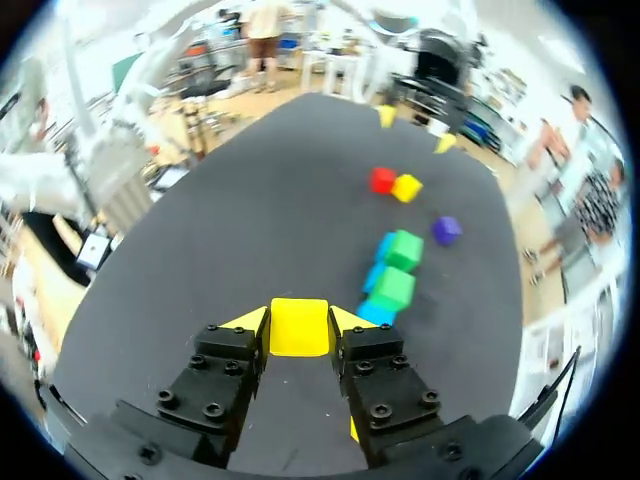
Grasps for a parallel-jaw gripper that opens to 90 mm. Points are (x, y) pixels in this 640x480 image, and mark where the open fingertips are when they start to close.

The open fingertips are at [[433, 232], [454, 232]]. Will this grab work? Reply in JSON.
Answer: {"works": true}

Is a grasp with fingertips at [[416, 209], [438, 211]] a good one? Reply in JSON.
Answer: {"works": false, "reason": "misses"}

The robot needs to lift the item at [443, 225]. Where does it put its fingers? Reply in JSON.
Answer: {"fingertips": [[437, 217], [451, 248]]}

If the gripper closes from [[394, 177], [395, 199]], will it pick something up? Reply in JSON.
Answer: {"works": true}

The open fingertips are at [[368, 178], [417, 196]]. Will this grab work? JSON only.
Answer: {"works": true}

